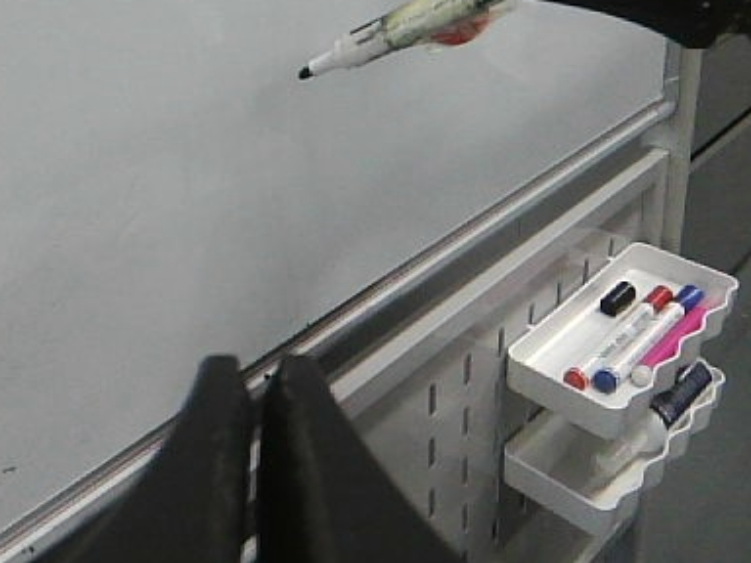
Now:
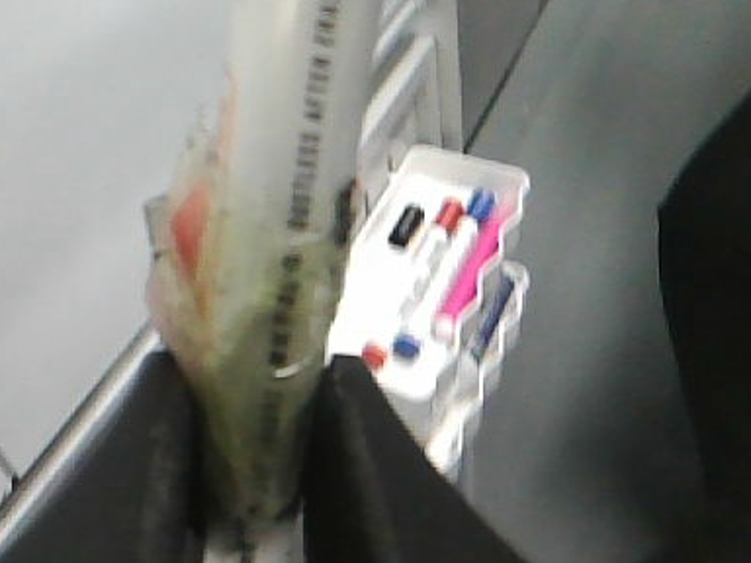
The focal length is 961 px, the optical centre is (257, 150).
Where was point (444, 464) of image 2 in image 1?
[621, 504]
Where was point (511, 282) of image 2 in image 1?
[709, 374]
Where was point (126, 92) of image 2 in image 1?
[441, 78]
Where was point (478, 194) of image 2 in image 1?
[688, 289]
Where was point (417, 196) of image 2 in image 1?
[632, 279]
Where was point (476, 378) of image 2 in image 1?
[663, 439]
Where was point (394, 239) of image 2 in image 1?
[605, 306]
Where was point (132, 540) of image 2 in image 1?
on the gripper
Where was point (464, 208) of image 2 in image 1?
[674, 295]
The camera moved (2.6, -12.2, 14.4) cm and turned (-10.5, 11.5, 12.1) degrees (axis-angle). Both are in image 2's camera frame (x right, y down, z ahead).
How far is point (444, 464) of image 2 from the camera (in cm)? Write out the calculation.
In image 1: (621, 504)
Lens distortion: small
With the camera's turn undone = (621, 504) rotated by (10.5, -11.5, -12.1) degrees = (445, 246)
Shift in y = 246 − 464 = -218 px
Pixels from centre = 246 − 150 = 96 px
Depth = (focal length × move down − pixels from centre × move ahead) ÷ shift = (961 × (-12.2) − 96 × 14.4) ÷ (-218) = (-11724.2 − 1382.4) ÷ (-218) = -13106.6 ÷ (-218) = 60.1 cm
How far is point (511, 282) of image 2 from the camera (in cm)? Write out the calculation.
In image 1: (709, 374)
Lens distortion: small
With the camera's turn undone = (709, 374) rotated by (10.5, -11.5, -12.1) degrees = (502, 114)
Shift in y = 114 − 282 = -168 px
Pixels from centre = 114 − 150 = -36 px
Depth = (focal length × move down − pixels from centre × move ahead) ÷ shift = (961 × (-12.2) − (-36) × 14.4) ÷ (-168) = (-11724.2 − (-518.4)) ÷ (-168) = -11205.8 ÷ (-168) = 66.7 cm
